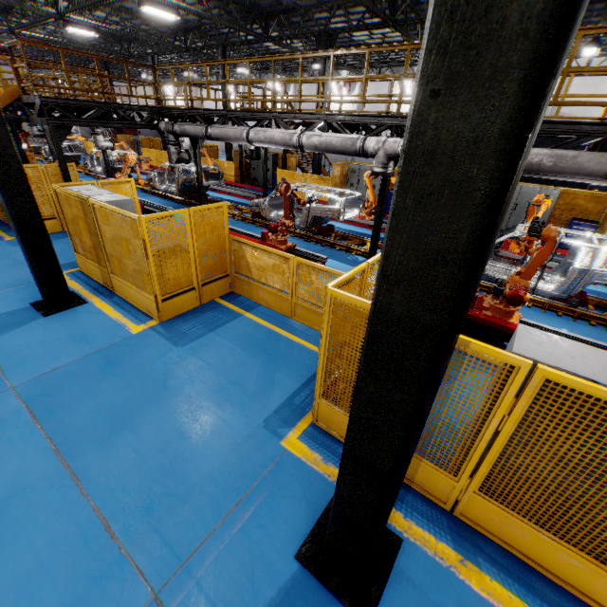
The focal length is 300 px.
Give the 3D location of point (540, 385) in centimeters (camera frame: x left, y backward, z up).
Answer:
(-193, -248, -67)

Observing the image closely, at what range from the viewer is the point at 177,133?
11352 mm

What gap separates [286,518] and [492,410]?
2469 mm

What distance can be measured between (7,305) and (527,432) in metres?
9.52

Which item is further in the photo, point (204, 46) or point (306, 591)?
point (204, 46)

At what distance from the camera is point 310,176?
17828 mm

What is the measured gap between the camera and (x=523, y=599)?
2.91 meters

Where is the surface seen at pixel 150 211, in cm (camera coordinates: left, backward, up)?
(668, -1323, 399)

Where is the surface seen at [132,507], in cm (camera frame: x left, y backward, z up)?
(191, -339, -229)

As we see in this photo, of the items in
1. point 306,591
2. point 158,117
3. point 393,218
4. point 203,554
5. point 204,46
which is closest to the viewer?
point 393,218

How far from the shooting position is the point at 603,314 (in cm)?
746

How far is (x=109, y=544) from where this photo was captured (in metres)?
3.09

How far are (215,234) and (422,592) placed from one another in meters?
6.69

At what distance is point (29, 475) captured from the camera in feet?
11.9

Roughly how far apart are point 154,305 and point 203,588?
4976 millimetres

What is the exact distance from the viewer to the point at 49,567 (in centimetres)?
291

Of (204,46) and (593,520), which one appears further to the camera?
(204,46)

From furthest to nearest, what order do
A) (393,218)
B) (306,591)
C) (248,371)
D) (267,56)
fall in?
(267,56) → (248,371) → (306,591) → (393,218)

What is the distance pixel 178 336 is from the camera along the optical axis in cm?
614

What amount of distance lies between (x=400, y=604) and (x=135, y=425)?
377cm

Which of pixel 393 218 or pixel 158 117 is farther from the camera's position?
pixel 158 117

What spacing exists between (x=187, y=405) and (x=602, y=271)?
9181 mm

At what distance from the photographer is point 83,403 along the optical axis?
4.58m
